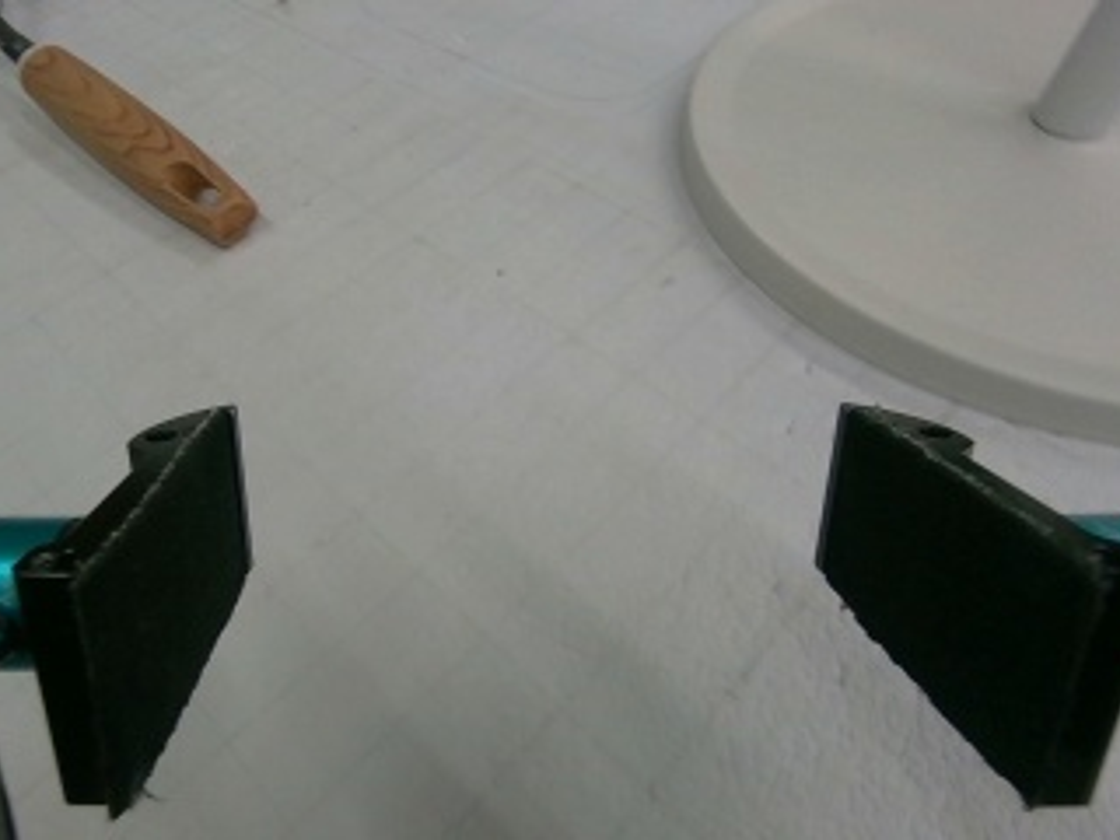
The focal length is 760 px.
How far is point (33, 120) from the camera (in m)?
0.278
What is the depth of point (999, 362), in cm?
16.3
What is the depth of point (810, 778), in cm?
12.7
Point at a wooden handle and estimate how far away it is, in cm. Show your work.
Pixel: (131, 141)
Edges: (112, 172), (156, 118)
Apparent size = sqrt((156 - 112)^2 + (172 - 118)^2) = 70 px
True size: about 2.2 cm
Depth = focal length * true size / apparent size = 760 * 2.2 / 70 = 23.9 cm
